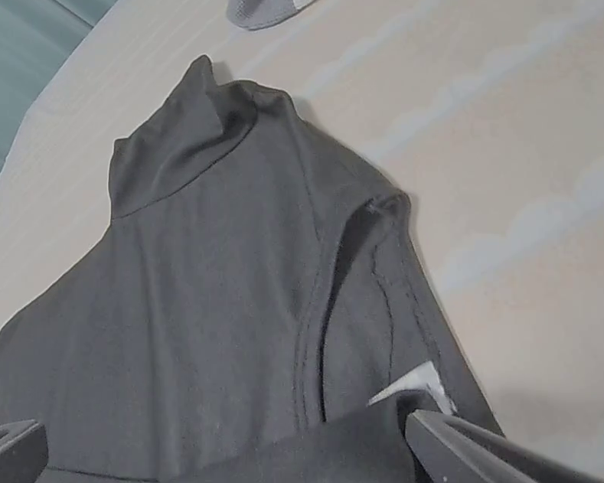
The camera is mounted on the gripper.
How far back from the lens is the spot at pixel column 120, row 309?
Maybe 26.6 cm.
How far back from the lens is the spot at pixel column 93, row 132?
Maybe 51.4 cm.
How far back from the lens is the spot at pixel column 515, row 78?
Maybe 17.1 cm.
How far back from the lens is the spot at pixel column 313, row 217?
Maybe 19.4 cm.
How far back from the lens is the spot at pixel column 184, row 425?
Maybe 19.1 cm.
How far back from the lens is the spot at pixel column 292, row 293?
Maybe 18.8 cm.
